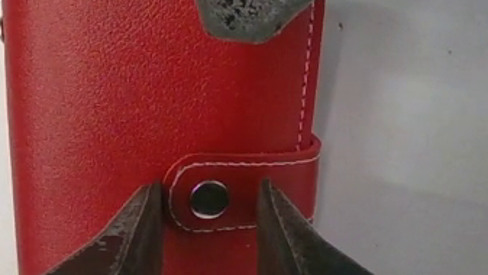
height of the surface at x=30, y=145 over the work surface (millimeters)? 22 mm
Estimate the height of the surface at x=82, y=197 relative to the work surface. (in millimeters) 26 mm
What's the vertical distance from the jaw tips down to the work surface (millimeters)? 26 mm
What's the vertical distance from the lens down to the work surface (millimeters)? 163 mm
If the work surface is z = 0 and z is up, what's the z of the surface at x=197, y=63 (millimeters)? 26 mm
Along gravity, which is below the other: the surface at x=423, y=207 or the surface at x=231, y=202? The surface at x=423, y=207
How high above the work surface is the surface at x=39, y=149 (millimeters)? 24 mm
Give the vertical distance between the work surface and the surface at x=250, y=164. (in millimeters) 28 mm
